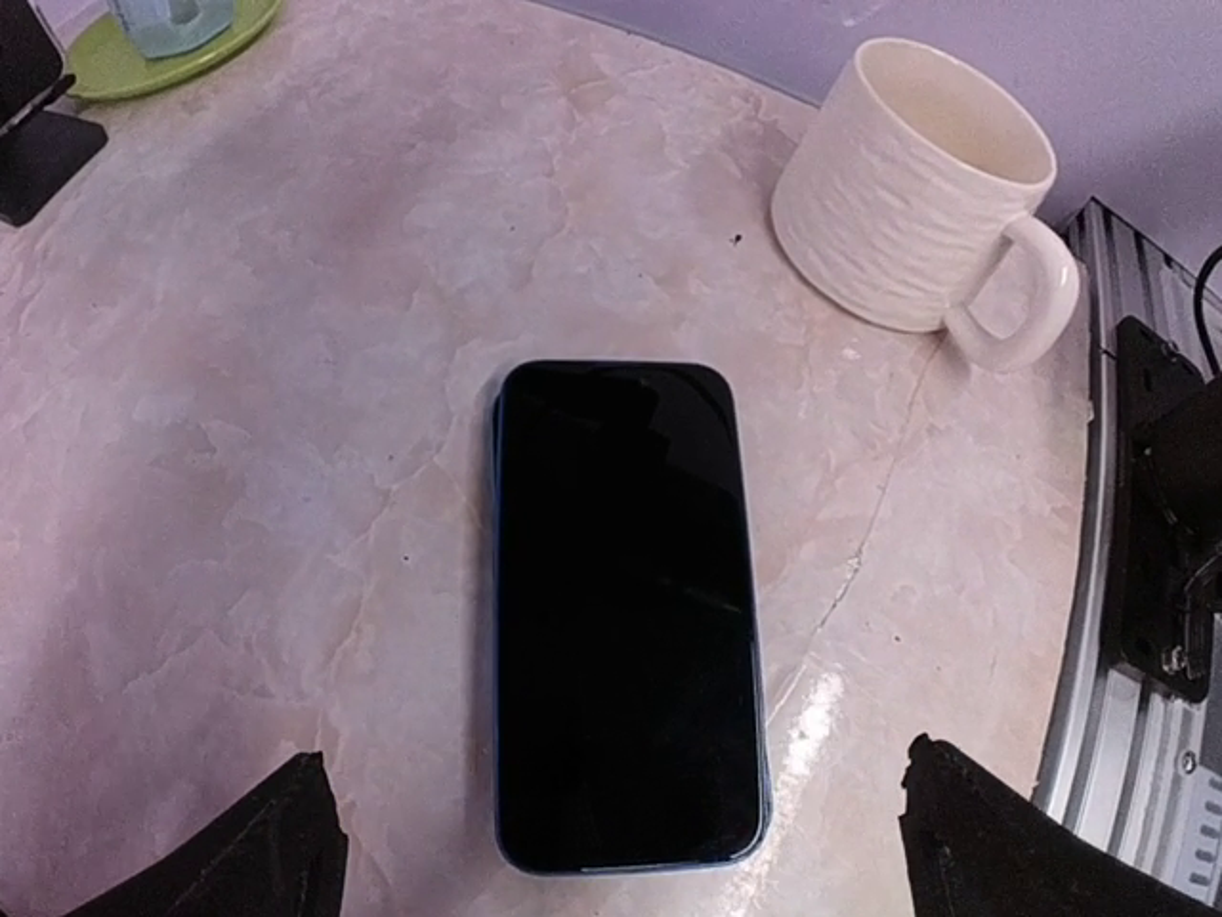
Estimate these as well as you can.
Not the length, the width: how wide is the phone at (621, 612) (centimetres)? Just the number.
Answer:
7.3
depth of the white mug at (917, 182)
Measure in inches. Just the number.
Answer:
7.8
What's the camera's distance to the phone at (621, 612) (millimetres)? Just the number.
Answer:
182
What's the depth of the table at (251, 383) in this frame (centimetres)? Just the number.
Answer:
21.0
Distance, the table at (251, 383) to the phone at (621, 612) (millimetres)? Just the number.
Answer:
147
